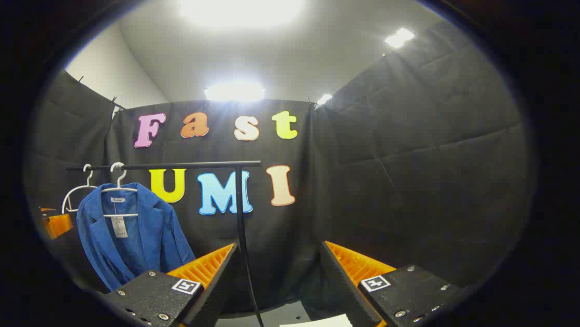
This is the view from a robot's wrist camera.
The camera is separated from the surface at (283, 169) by 1.131 metres.
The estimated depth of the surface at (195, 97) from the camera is 2.717 metres.
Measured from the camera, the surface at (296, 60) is 2.162 metres away.
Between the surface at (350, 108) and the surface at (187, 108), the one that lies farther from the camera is the surface at (187, 108).
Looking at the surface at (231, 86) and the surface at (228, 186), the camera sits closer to the surface at (228, 186).
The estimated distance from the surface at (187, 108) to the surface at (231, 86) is 1.949 metres.
